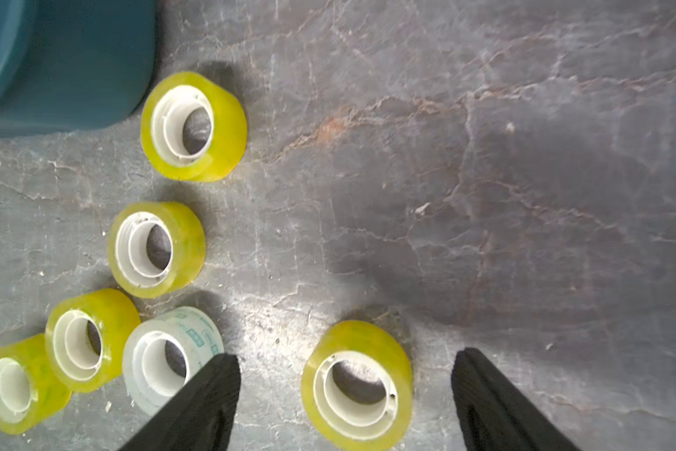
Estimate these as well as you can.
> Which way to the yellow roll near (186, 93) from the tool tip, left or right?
left
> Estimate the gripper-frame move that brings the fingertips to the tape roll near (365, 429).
Measured from the fingertips in the gripper frame, the tape roll near (365, 429) lies 0.8 centimeters to the right, 4.7 centimeters down and 1.1 centimeters forward.
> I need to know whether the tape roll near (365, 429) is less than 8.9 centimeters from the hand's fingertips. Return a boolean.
true
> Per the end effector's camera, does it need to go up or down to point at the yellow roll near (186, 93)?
Head up to aim at the yellow roll near (186, 93).
